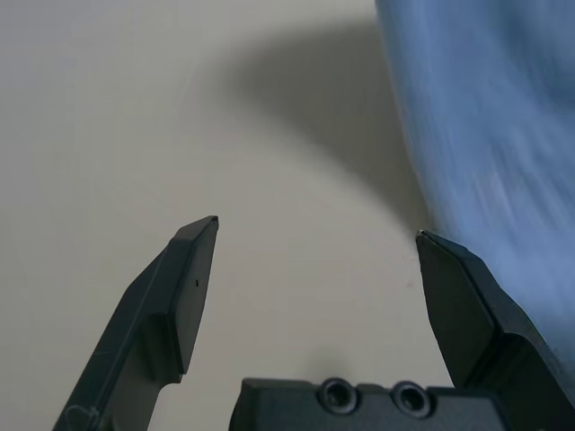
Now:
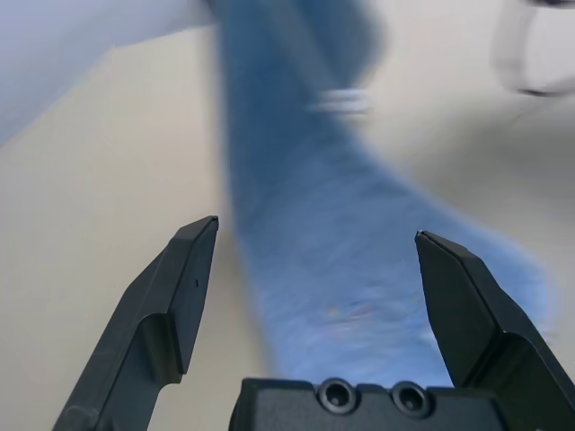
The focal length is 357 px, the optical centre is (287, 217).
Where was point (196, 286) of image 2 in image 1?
on the gripper
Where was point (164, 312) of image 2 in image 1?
on the gripper
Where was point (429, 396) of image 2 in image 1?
on the gripper
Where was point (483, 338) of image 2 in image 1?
on the gripper
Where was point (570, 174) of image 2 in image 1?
out of view
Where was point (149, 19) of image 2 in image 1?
out of view
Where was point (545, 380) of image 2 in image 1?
on the gripper
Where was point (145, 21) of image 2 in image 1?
out of view
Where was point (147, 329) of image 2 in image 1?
on the gripper
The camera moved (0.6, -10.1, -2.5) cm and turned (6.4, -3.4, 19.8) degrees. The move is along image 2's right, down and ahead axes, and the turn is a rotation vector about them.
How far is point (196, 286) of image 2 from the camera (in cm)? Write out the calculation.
Match in image 1: it moves with the camera, so can't triangulate
Estimated depth ≈ 10.2 cm
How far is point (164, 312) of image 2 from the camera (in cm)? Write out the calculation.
Match in image 1: it moves with the camera, so can't triangulate
Estimated depth ≈ 7.7 cm
